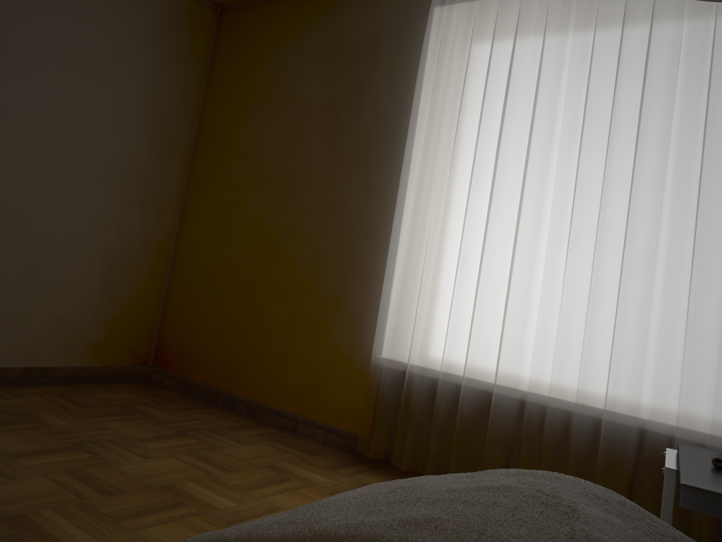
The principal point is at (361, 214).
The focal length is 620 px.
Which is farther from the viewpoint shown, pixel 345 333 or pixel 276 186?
pixel 276 186

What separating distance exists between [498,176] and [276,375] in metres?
1.59

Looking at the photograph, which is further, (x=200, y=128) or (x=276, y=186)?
(x=200, y=128)

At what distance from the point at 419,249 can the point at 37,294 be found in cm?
205

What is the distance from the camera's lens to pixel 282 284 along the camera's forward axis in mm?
3407

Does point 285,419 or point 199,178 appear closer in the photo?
point 285,419

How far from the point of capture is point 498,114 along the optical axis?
109 inches

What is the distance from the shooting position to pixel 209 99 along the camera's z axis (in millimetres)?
4068

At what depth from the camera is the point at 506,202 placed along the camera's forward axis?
2658mm

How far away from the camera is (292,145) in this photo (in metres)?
3.56

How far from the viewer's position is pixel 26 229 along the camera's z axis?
3245 mm

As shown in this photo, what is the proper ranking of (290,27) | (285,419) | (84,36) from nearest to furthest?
(285,419) < (84,36) < (290,27)

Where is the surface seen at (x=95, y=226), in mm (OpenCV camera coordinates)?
(-1516, 68, 3557)

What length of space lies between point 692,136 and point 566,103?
1.63ft

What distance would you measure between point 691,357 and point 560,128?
3.33 ft

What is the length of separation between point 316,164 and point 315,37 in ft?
2.56

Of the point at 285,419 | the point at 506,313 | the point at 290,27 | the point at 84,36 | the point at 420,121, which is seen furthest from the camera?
the point at 290,27

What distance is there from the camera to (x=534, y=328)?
252cm

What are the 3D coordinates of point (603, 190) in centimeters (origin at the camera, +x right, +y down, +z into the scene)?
(93, -9, 240)

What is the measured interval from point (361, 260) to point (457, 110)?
88cm

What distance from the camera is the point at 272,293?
135 inches

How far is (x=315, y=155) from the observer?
11.3 feet

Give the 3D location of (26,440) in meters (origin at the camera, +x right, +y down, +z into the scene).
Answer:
(-1.29, 0.87, 2.41)
